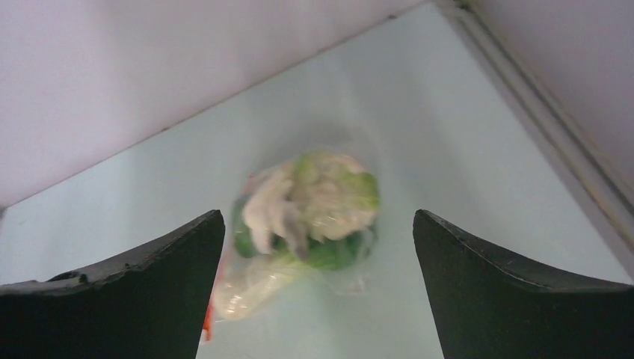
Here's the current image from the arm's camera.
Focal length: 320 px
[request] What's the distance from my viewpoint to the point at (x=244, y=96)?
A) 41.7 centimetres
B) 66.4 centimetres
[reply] B
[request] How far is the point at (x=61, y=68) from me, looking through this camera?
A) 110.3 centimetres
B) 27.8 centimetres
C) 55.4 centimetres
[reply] C
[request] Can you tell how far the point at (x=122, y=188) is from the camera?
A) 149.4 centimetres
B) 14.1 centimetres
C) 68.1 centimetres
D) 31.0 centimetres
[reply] C
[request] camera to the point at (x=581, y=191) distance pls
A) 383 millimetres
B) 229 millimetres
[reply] A
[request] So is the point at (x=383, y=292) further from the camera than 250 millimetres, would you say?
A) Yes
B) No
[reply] A
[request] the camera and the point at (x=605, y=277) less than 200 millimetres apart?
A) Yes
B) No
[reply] B
